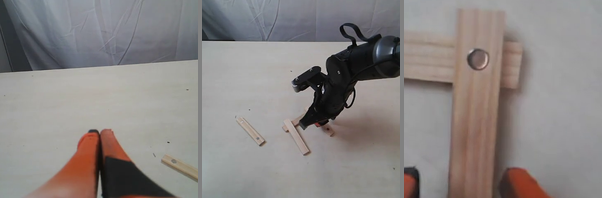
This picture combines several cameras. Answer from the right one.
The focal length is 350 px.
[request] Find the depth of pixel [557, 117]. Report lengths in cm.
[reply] ~14.7cm
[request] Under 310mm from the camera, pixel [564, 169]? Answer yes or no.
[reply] Yes
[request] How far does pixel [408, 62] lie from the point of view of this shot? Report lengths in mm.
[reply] ~130mm
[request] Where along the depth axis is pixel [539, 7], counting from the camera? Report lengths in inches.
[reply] ~5.5in
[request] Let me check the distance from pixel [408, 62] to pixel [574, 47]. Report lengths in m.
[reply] ~0.066m
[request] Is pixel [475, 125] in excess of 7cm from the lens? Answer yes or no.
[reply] Yes
